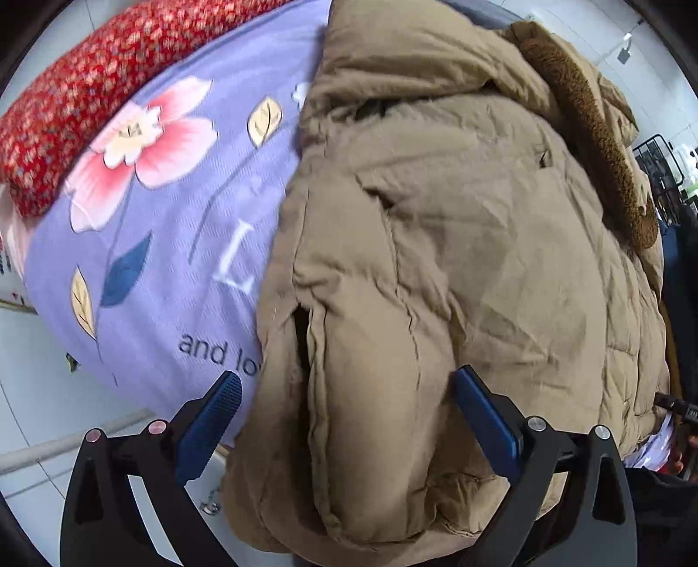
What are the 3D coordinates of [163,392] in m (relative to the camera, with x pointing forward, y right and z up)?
(0.117, -0.105, -0.056)

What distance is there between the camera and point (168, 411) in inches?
4.53

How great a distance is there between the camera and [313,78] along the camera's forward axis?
188 millimetres

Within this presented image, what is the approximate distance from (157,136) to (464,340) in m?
0.255

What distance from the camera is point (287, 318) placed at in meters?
0.096

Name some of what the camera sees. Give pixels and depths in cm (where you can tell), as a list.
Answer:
- tan puffer jacket (458,244)
- brown fleece collar (585,131)
- lilac flowered bedsheet (174,244): 13.6 cm
- red patterned pillow (87,87)

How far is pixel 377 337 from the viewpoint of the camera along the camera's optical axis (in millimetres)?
89

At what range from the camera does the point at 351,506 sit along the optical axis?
71mm

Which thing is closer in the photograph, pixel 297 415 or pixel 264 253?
pixel 297 415

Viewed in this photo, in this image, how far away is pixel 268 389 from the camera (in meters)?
0.093

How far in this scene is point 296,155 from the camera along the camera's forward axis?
0.524 feet

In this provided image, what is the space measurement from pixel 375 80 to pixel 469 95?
67mm

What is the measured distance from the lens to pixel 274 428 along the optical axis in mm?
90

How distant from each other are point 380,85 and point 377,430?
0.185 meters

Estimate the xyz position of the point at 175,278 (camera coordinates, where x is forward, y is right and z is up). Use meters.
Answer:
(0.131, -0.100, 0.009)

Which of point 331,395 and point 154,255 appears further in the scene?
point 154,255

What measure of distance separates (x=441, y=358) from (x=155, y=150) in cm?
23.7

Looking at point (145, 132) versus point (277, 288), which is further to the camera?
point (145, 132)
